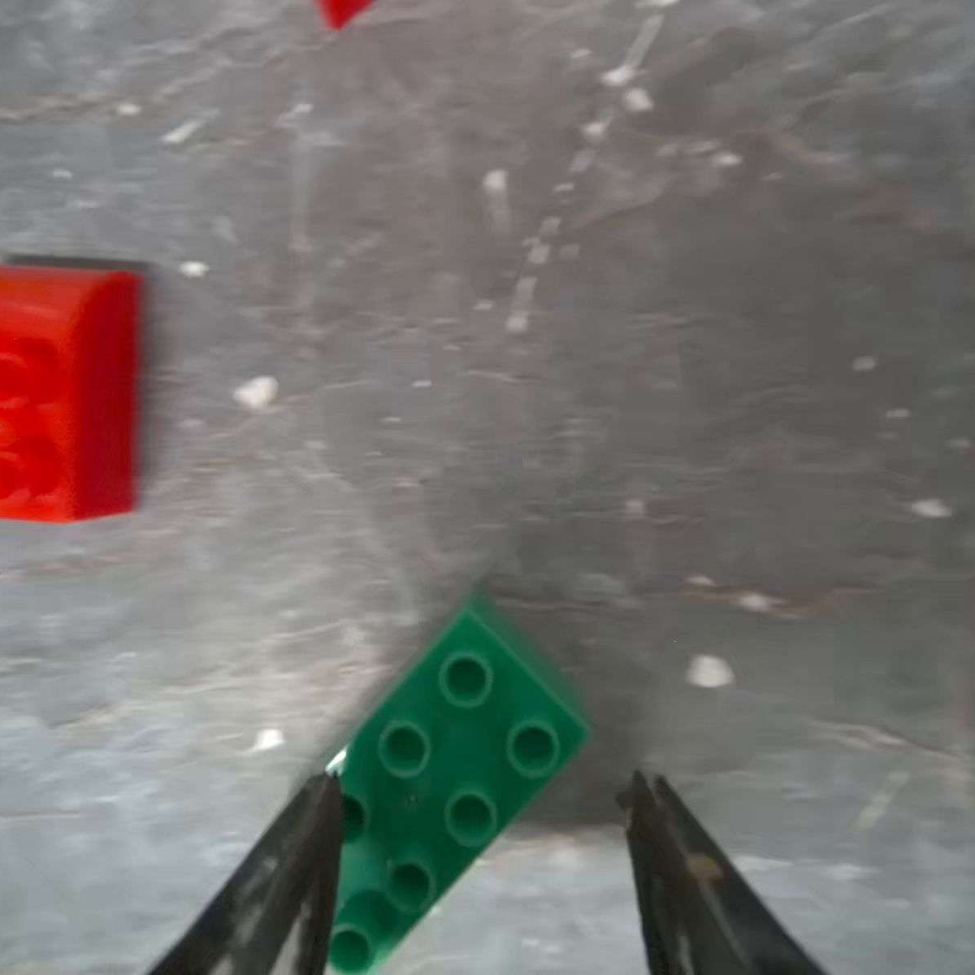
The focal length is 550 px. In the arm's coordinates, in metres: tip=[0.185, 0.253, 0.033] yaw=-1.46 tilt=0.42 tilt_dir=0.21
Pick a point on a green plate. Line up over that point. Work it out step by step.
Green plate: at (458, 759)
Spot straight below the gripper: (497, 796)
Error right in the image ≈ -0.007 m
Error up in the image ≈ 0.006 m
Image right, in the arm's axes = (cos(yaw), sin(yaw)) = (cos(-1.46), sin(-1.46)) = (0.111, -0.994)
Image up, in the arm's axes = (-sin(yaw), cos(yaw)) = (0.994, 0.111)
Move = error right × image right + error up × image up = -0.007 × (0.111, -0.994) + 0.006 × (0.994, 0.111) = (0.005, 0.008) m
Target = tip + move = (0.185, 0.253) + (0.005, 0.008) = (0.190, 0.261) m
Distance to move = √(0.005² + 0.008²) = 0.009 m
Lined up to begin with (within 0.02 m)? 0.009 < 0.02, so yes
